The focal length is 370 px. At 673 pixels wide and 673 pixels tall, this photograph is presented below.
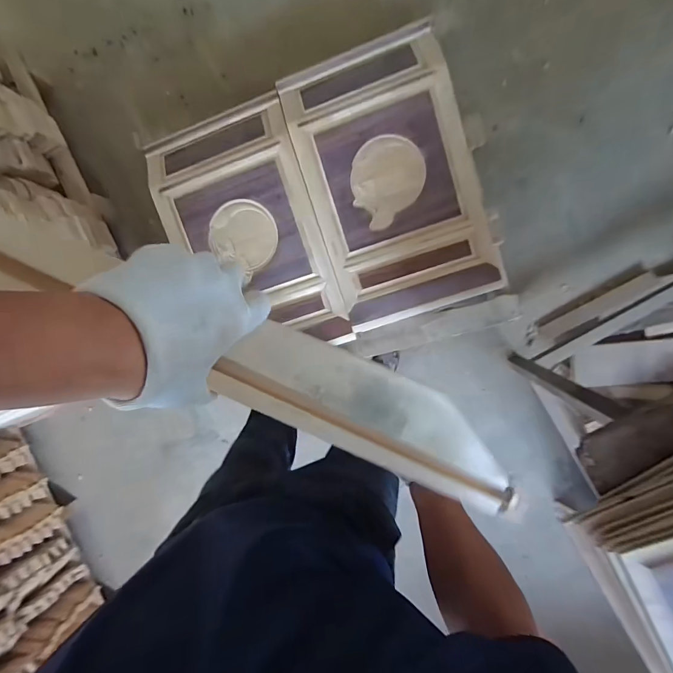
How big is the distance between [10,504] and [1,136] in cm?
117.8

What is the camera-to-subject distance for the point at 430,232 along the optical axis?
998 mm

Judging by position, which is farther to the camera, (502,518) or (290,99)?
(502,518)

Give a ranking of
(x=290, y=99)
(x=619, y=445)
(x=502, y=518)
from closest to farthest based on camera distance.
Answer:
(x=619, y=445), (x=290, y=99), (x=502, y=518)

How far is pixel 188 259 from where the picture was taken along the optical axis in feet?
0.841

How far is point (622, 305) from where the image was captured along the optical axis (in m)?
1.160

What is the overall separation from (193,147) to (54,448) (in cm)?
122.7

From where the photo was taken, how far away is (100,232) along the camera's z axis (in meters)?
1.223

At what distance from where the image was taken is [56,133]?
119.9 cm

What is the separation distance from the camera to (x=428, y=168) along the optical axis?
97.0cm

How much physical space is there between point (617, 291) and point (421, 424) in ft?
3.805

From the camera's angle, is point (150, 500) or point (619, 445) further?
point (150, 500)

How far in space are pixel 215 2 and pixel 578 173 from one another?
4.403ft

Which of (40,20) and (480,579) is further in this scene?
(40,20)

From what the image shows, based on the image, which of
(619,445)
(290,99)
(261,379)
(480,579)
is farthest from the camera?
(290,99)

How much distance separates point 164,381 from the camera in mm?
222

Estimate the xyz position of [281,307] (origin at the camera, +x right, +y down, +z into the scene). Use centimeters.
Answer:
(-15.3, -8.0, 104.2)

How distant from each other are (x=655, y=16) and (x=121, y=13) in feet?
5.686

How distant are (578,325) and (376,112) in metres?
0.905

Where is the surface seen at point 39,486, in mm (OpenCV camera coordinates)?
(-1105, 559, 1386)

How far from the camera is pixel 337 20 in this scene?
1252 mm

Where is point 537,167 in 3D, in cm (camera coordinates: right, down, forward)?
(69.3, -58.1, 128.6)

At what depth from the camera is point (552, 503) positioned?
4.247 feet
